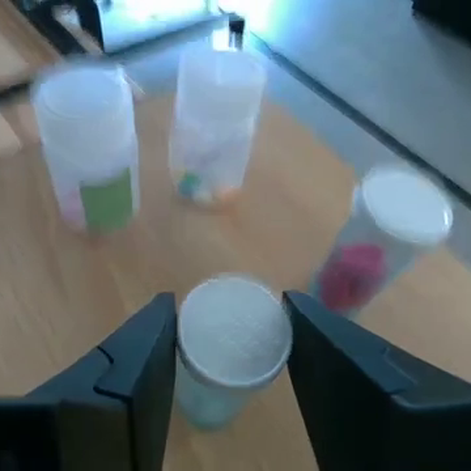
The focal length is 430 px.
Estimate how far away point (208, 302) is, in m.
0.099
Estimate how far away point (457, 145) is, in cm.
174.4
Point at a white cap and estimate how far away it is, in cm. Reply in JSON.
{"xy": [406, 203], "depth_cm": 12.0}
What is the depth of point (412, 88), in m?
1.935
